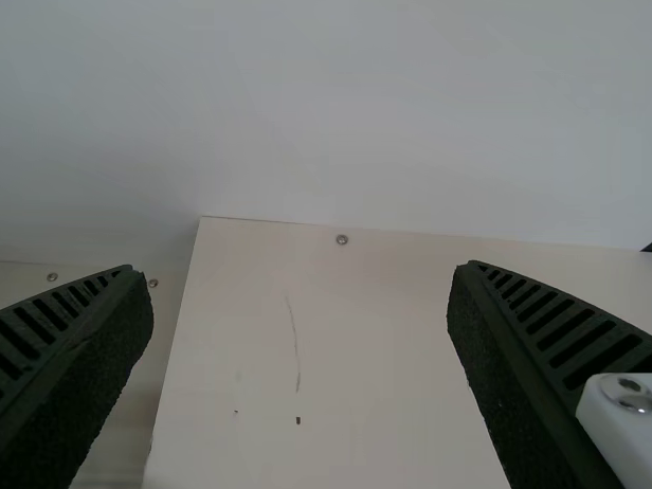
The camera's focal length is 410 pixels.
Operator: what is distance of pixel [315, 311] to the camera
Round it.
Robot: 45 cm, roughly.
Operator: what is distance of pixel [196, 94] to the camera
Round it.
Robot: 35 cm, roughly.
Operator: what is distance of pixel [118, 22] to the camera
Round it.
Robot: 30 cm, roughly.
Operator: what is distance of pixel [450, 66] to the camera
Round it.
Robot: 33 cm, roughly.
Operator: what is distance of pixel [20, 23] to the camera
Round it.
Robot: 30 cm, roughly.
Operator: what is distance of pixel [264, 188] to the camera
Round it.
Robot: 45 cm, roughly.
